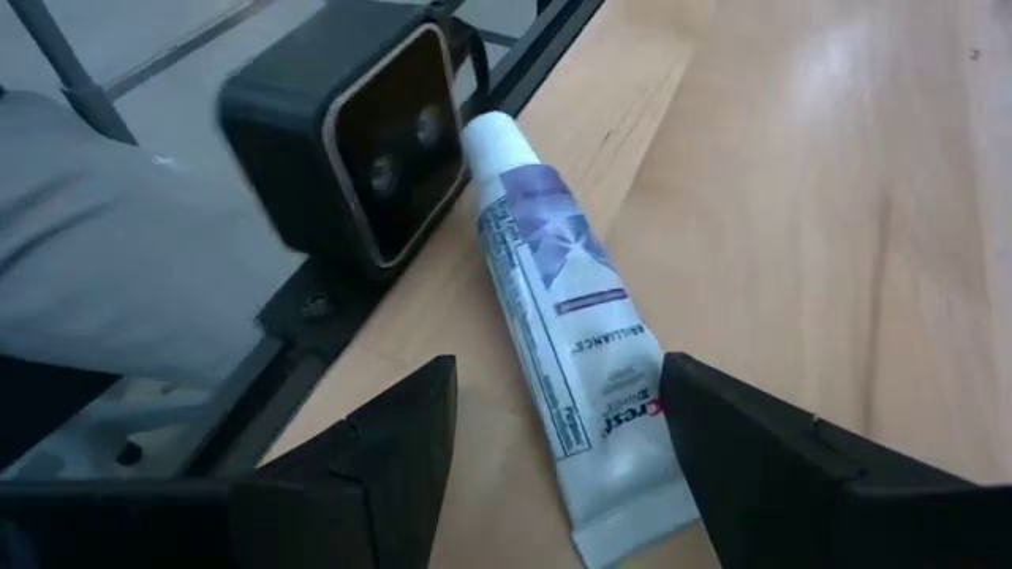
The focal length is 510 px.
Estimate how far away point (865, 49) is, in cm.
18.4
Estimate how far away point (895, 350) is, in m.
0.11
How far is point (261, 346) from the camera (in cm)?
11.3
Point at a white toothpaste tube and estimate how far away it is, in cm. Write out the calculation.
Position in the image: (557, 334)
Opposite edges: (515, 350), (637, 312)
Span in the image = sqrt((637 - 515)^2 + (350 - 312)^2) = 128 px
True span: about 2.6 cm
Depth = focal length * true span / span in the image = 510 * 2.6 / 128 = 10.4 cm
